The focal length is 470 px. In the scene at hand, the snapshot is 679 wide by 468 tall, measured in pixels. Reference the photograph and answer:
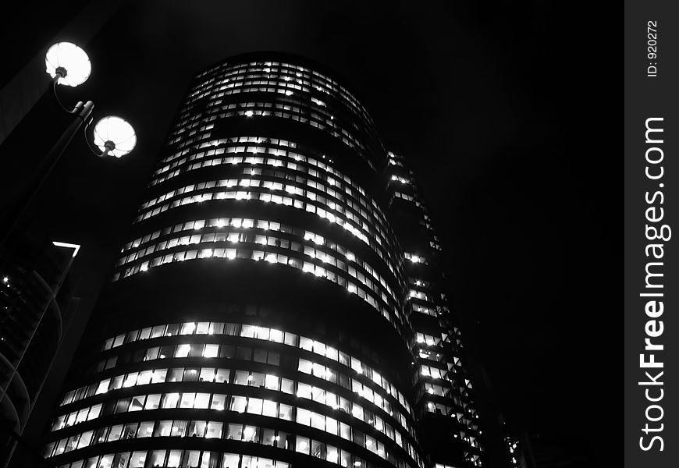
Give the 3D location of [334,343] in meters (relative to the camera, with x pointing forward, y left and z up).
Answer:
(59.78, 0.64, -13.89)

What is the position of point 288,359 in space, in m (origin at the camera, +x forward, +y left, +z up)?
(53.50, 5.79, -14.28)

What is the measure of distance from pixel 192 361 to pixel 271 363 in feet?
27.6

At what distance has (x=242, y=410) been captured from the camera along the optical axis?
46.5 m

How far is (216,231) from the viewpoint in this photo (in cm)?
6475

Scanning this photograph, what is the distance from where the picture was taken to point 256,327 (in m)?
55.8

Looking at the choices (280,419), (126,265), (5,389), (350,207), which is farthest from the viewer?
(350,207)

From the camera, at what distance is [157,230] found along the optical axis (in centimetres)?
6888

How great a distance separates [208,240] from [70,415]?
83.2 feet

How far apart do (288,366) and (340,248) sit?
23234mm

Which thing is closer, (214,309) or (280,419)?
(280,419)

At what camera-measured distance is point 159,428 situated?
43906 millimetres

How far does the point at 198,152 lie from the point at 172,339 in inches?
1488

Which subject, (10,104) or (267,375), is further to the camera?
(267,375)

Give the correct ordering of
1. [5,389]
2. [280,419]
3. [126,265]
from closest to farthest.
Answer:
[280,419], [5,389], [126,265]

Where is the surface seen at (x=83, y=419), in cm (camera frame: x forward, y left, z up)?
(4762, 2586, -1870)

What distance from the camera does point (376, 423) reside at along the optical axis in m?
54.4

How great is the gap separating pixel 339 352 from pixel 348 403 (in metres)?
7.10

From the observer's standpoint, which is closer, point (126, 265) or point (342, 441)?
point (342, 441)

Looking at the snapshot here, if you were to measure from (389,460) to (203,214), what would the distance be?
4044 centimetres

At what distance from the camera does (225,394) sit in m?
47.1

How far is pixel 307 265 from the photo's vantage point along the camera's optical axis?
64.8 metres

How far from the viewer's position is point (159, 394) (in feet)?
153
